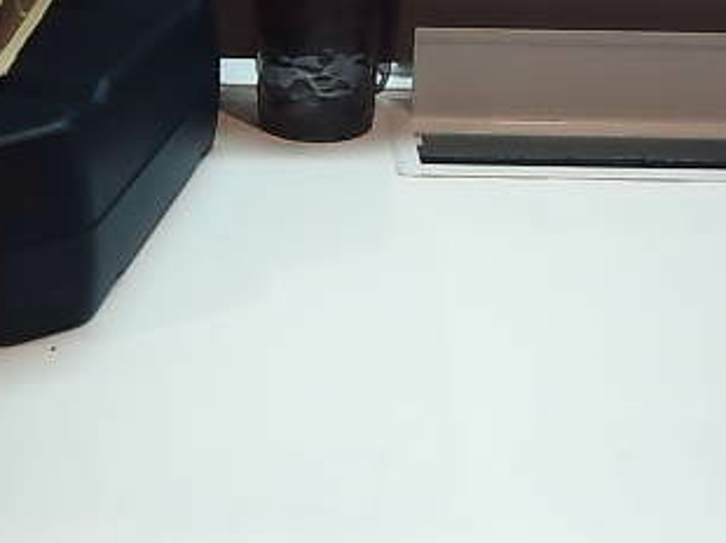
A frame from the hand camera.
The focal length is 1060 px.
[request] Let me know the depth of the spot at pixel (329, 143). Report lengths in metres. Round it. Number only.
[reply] 0.65
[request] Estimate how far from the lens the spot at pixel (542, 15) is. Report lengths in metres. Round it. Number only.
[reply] 0.71
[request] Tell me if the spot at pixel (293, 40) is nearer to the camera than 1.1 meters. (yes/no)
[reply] yes
